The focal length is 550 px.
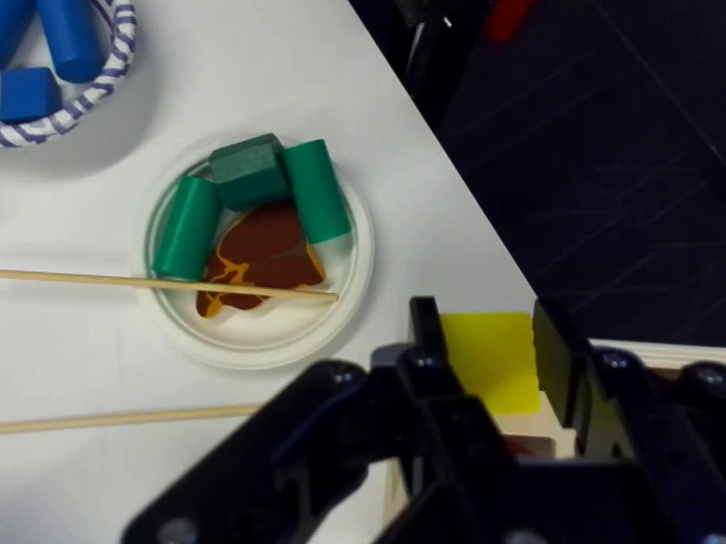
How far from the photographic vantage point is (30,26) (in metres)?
0.387

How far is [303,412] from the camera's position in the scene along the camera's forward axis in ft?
0.349

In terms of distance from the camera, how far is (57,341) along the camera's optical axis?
35.6 cm

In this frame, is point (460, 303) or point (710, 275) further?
point (710, 275)

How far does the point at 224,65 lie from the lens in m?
0.392

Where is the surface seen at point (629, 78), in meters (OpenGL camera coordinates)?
(0.120, 0.088, -0.246)

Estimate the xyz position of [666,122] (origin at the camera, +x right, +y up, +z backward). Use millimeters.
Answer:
(136, 68, -244)

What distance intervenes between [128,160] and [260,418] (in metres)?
0.322

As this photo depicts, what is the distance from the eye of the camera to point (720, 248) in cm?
124.9

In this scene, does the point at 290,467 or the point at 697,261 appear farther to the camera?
the point at 697,261

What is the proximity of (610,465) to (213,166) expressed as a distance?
294mm

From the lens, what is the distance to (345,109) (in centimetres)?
39.0

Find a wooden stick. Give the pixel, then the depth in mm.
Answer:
[145,282], 342 mm

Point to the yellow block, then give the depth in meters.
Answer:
[493, 362], 0.171 meters

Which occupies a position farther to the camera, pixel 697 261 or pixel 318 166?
pixel 697 261

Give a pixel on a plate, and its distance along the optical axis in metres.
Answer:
[250,355], 0.345 metres

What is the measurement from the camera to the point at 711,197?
1.265 m

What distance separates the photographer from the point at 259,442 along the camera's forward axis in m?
0.098

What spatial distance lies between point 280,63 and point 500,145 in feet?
3.078

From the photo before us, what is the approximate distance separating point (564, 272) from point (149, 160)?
40.20 inches
